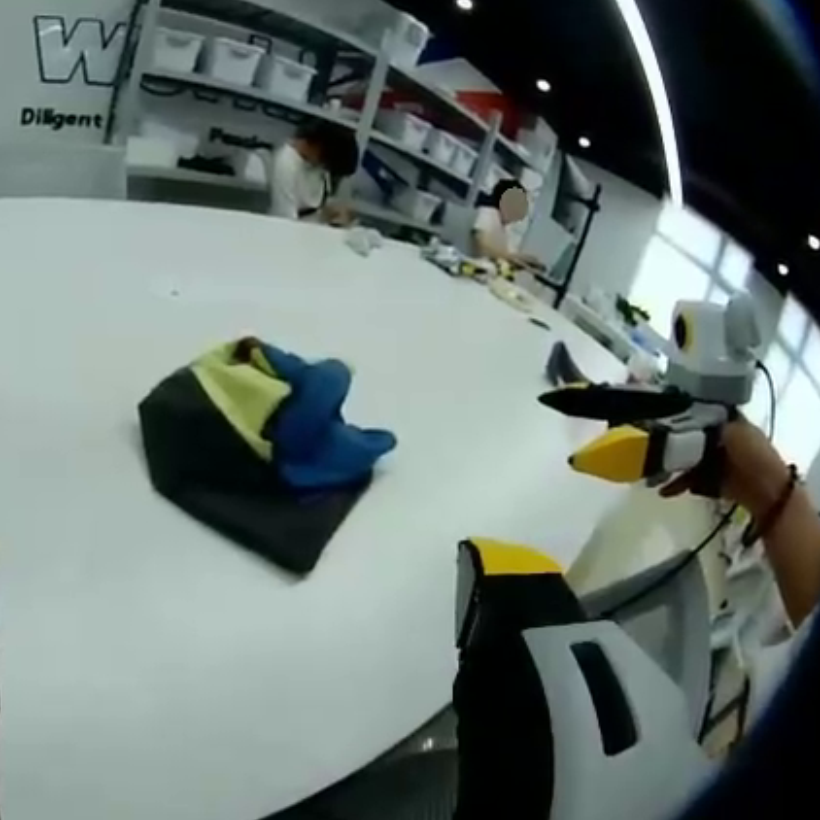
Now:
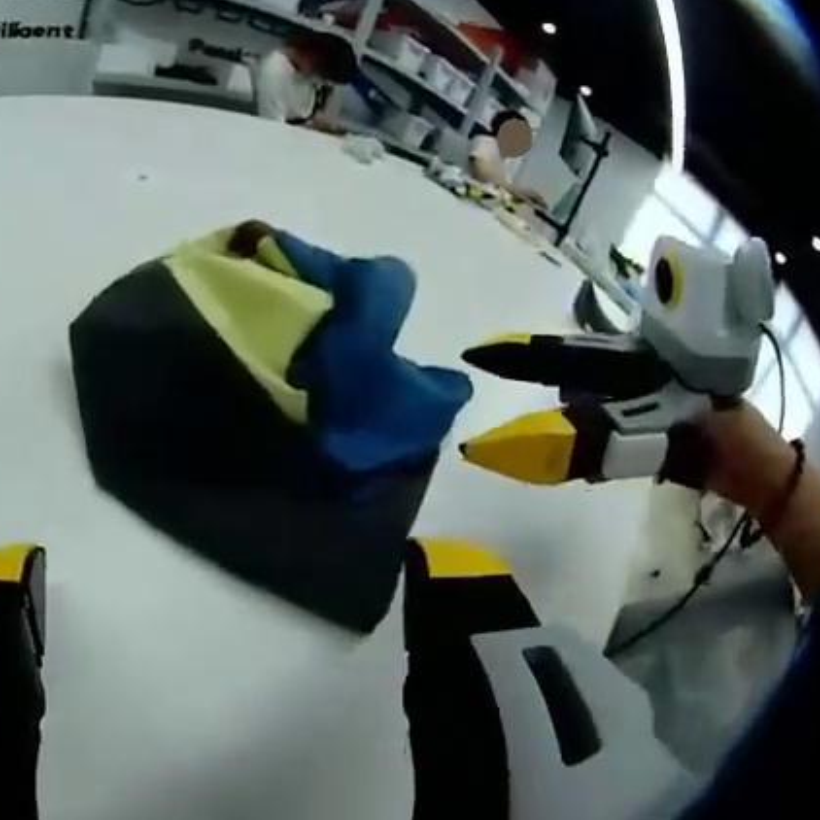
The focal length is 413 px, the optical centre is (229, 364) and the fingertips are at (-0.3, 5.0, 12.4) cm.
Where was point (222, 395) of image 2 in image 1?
[224, 444]
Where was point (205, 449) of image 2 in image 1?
[215, 473]
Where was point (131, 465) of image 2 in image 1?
[175, 482]
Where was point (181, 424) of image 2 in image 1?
[203, 460]
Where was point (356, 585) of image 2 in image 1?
[300, 547]
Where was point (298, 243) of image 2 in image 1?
[277, 352]
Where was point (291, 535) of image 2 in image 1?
[262, 519]
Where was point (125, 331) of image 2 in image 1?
[172, 410]
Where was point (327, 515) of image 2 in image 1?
[283, 510]
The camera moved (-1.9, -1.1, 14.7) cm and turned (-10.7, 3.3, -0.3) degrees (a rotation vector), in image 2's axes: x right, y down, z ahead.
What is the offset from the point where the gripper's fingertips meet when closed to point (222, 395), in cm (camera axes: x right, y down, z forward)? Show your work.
In image 1: (224, 444)
Lens distortion: small
Corrected for the turn = (224, 444) rotated by (10.7, -3.3, 0.3) degrees = (200, 366)
Shift in y = 366 − 395 = -29 px
Pixels from centre = 366 − 364 = 2 px
Depth = (focal length × move down − pixels from centre × move ahead) / shift = (413 × (-1.1) − 2 × 14.7) / (-29) = (-454.3 − 29.4) / (-29) = -483.7 / (-29) = 16.7 cm
Right of the camera = (x − centre x) × depth / focal length = (222 − 229) × 16.7 / 413 = -0.3 cm
Down from the camera = (y − centre y) × depth / focal length = (395 − 364) × 16.7 / 413 = 1.3 cm
Offset = (right, down, depth) − fingertips = (-0.3, 1.3, 16.7) − (-0.3, 5.0, 12.4) = (0.0, -3.7, 4.3) cm
Would closing now pinch that exact spot? no
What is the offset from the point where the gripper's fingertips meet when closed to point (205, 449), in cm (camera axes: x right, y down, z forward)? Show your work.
In image 1: (215, 473)
Lens distortion: small
Corrected for the turn = (215, 473) rotated by (10.7, -3.3, 0.3) degrees = (191, 394)
Shift in y = 394 − 449 = -55 px
Pixels from centre = 394 − 364 = 30 px
Depth = (focal length × move down − pixels from centre × move ahead) / shift = (413 × (-1.1) − 30 × 14.7) / (-55) = (-454.3 − 441) / (-55) = -895.3 / (-55) = 16.3 cm
Right of the camera = (x − centre x) × depth / focal length = (205 − 229) × 16.3 / 413 = -0.9 cm
Down from the camera = (y − centre y) × depth / focal length = (449 − 364) × 16.3 / 413 = 3.4 cm
Offset = (right, down, depth) − fingertips = (-0.9, 3.4, 16.3) − (-0.3, 5.0, 12.4) = (-0.6, -1.6, 3.9) cm
Would closing now pinch that exact spot? no
